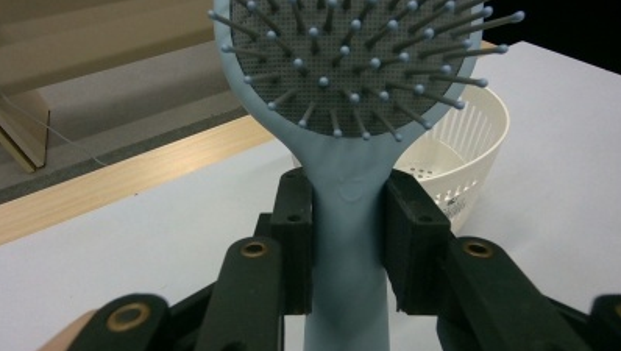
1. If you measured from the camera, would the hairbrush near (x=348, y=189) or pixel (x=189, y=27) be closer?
Should be the hairbrush near (x=348, y=189).
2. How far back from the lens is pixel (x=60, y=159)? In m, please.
That's 1.54 m.
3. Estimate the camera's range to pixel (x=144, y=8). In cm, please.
135 cm or so.
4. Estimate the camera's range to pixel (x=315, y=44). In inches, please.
About 3 in from the camera.
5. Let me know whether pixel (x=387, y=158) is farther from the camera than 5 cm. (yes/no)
yes
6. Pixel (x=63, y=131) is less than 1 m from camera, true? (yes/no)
no
